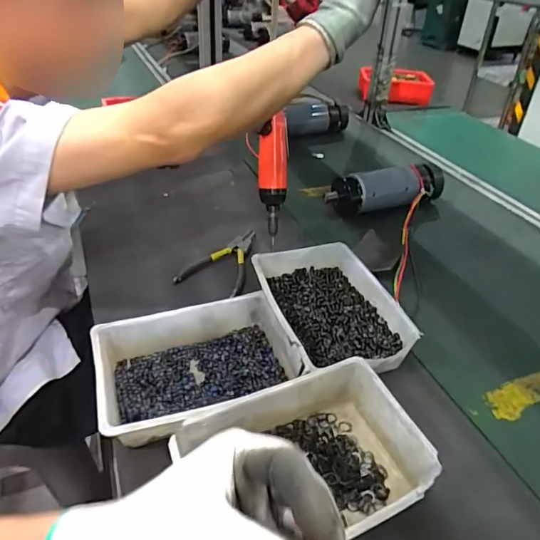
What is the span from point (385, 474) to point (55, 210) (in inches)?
20.02

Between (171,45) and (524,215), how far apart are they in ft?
5.347

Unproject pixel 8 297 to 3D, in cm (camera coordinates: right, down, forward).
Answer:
(-34.9, 3.7, 60.9)

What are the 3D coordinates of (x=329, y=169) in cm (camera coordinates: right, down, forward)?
(13.6, -22.9, 104.6)

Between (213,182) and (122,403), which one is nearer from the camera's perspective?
(122,403)

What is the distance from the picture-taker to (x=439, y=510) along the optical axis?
405 mm

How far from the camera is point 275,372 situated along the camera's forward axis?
1.687 ft

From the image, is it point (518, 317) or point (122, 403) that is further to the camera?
point (518, 317)

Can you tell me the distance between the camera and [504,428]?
0.484 metres

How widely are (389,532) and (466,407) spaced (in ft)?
0.572

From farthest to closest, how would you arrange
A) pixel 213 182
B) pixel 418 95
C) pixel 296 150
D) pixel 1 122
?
pixel 418 95 → pixel 296 150 → pixel 213 182 → pixel 1 122

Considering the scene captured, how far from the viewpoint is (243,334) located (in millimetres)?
556

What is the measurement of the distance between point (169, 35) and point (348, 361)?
6.162 ft

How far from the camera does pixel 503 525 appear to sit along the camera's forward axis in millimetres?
397

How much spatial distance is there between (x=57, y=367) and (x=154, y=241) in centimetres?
23.8

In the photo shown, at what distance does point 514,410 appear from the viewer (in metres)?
0.500

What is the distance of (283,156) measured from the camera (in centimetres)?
69.9

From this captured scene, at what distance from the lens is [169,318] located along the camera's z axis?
0.525 meters

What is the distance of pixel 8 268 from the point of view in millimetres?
585

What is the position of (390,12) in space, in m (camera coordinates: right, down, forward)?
(0.288, -0.613, 1.089)

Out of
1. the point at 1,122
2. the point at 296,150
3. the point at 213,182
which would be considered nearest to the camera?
the point at 1,122

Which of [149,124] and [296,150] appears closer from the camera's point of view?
[149,124]

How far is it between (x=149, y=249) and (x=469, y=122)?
3.557ft
